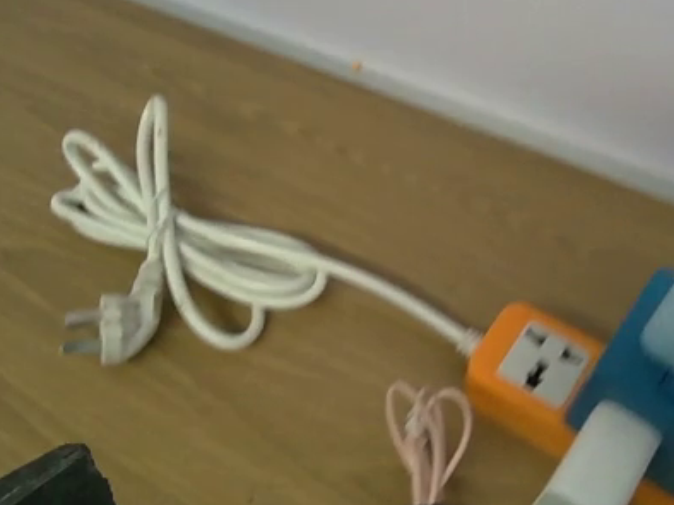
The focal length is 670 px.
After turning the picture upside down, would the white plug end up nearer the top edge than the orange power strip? Yes
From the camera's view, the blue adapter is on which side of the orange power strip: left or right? Right
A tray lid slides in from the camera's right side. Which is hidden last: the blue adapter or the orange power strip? The orange power strip
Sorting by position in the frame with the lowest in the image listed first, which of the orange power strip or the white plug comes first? The white plug
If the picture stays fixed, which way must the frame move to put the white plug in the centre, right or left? Right
